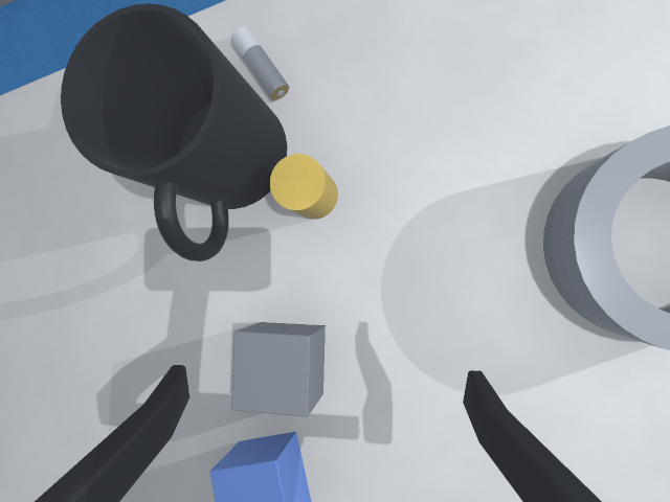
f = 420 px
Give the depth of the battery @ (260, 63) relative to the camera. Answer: Depth: 10.7 inches.
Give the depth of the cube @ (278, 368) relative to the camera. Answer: Estimated at 9.1 inches.
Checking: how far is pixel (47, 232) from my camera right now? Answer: The camera is 12.2 inches from pixel (47, 232).
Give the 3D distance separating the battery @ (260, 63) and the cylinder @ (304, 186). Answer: Around 3.9 inches.
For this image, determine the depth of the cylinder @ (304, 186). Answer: It's roughly 9.2 inches from the lens.
